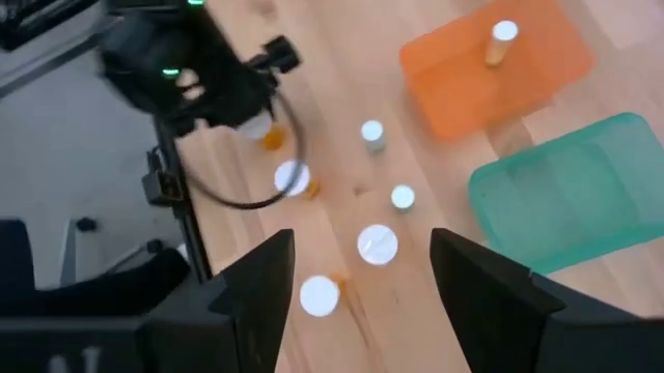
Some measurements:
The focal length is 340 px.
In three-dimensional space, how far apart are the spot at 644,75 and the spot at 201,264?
63.5 cm.
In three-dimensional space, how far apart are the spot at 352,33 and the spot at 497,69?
21.4 cm.
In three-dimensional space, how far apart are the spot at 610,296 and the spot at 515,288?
43.2 cm.
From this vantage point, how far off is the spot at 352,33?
51.1 cm.
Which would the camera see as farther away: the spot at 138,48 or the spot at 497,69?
The spot at 497,69.
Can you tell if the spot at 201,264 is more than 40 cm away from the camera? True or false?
True.
